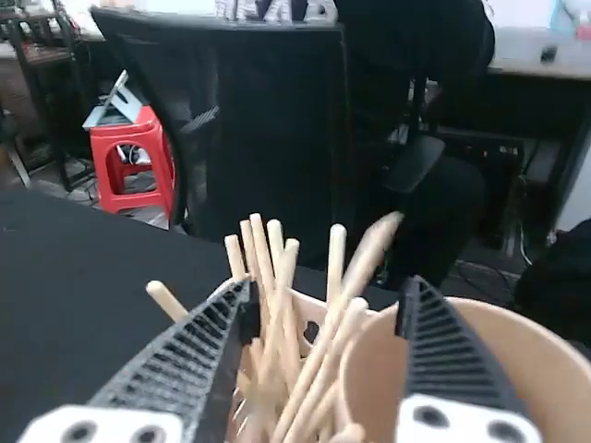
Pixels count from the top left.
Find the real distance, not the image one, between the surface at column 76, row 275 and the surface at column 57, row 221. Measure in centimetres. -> Approx. 11.4 cm.
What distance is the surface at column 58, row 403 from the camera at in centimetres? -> Approx. 31.0 cm.
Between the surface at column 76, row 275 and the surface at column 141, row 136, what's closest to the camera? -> The surface at column 76, row 275.
